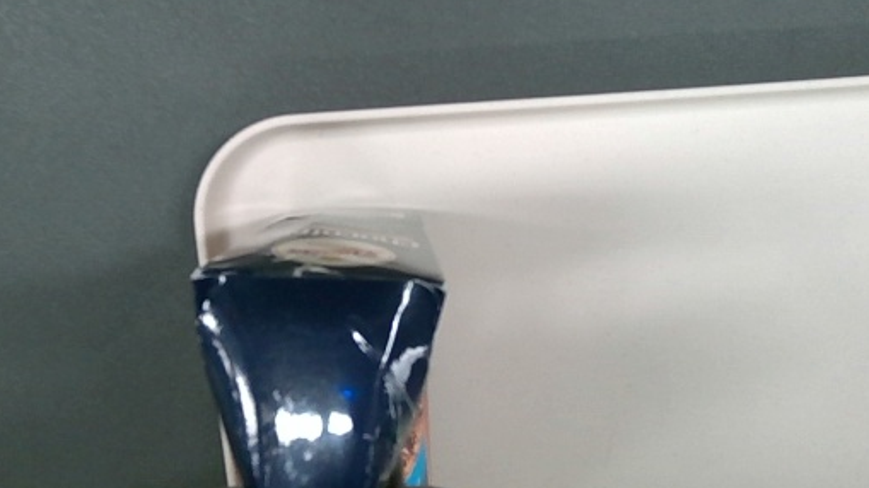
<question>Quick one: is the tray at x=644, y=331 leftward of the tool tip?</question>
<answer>no</answer>
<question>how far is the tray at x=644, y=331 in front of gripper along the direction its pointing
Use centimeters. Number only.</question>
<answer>4.6</answer>
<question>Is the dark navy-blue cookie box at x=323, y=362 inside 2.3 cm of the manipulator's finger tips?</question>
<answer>no</answer>
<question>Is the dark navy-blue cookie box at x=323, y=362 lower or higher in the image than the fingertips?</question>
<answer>higher</answer>
